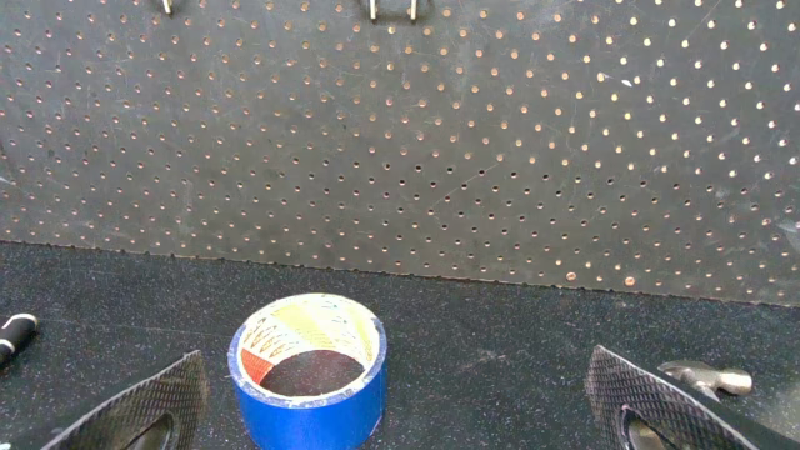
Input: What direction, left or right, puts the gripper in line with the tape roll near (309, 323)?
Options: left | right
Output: left
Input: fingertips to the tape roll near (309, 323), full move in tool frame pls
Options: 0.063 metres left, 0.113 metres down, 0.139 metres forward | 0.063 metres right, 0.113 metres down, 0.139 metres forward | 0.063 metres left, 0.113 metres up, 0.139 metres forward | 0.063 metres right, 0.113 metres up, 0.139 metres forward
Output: 0.063 metres left, 0.113 metres down, 0.139 metres forward
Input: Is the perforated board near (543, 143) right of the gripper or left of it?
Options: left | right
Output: right
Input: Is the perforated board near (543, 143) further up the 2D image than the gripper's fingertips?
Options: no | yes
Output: yes
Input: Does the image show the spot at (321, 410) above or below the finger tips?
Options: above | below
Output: below
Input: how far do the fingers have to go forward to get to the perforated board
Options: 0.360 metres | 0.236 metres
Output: 0.236 metres
